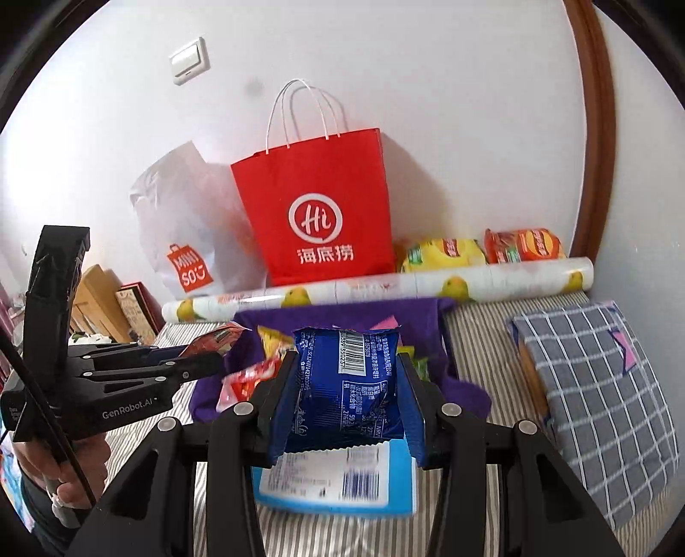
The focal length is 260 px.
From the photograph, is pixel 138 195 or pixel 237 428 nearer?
pixel 237 428

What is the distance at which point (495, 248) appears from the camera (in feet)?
1.465

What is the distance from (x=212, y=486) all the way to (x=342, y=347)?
8.2cm

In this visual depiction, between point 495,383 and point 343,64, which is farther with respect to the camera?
point 343,64

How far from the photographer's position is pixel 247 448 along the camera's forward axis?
6.1 cm

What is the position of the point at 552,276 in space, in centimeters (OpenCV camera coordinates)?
(34.7, -2.5, 34.9)

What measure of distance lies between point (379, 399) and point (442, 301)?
0.294m

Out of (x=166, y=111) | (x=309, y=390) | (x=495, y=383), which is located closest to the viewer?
(x=309, y=390)

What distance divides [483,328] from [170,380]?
1.290ft

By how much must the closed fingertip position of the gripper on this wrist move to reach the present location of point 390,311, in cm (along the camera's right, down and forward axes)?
(6.2, -0.7, 25.9)

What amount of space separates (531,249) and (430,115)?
313mm

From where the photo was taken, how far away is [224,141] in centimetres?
41.3

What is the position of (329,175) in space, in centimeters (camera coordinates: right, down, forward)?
(-2.7, -16.5, 34.8)

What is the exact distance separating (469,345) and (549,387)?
0.140m

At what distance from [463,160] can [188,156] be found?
486mm

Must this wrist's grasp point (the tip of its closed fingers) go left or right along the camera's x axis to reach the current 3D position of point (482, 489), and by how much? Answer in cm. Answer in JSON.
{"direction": "right", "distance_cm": 3.0}

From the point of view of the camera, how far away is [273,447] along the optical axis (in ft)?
0.211

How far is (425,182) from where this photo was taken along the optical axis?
448 millimetres

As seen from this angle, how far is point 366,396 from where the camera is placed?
0.100 metres

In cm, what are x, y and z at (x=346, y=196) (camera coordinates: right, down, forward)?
(-0.3, -13.8, 36.6)

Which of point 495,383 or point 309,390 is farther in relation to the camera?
point 495,383

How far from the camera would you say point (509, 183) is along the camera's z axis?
16.52 inches

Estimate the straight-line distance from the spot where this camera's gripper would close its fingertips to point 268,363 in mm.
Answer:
217

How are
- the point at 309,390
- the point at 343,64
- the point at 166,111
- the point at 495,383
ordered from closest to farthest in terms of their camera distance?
the point at 309,390 < the point at 495,383 < the point at 343,64 < the point at 166,111

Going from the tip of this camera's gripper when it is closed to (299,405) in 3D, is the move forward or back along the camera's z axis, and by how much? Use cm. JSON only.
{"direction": "back", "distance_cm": 3.0}

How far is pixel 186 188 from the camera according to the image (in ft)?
1.140

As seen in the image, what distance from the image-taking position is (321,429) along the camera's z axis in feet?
0.314
